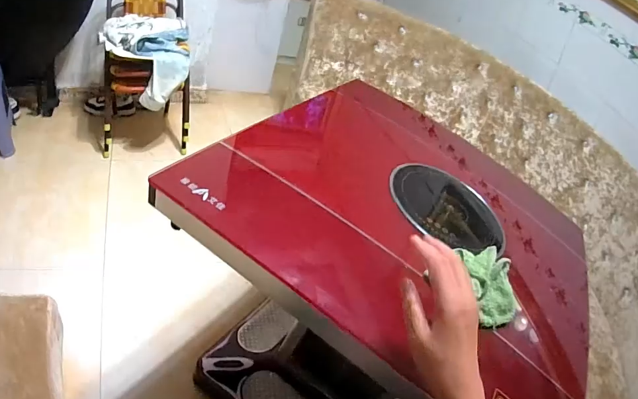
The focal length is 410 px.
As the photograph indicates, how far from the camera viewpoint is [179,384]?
97.7cm

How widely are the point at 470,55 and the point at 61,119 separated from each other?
6.552 ft

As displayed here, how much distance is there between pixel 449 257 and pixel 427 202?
2.13m

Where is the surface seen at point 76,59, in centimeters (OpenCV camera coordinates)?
(-112.6, -72.0, 165.3)

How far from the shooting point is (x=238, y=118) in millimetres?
2232

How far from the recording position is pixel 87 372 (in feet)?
2.94

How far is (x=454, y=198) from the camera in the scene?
2412mm

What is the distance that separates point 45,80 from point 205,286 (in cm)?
135.5

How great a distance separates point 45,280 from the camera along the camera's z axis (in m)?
1.06

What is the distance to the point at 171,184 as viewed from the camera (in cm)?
58.4

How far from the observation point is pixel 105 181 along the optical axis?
147.7 centimetres

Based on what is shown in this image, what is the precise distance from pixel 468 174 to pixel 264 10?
1377mm

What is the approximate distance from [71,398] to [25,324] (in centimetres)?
35.6

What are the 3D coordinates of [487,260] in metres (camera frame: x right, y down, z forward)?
(0.285, 0.090, 0.629)

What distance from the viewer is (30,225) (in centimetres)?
121.8

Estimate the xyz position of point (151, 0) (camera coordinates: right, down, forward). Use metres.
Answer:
(-0.681, -0.913, 1.565)

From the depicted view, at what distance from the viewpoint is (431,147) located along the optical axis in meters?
2.28
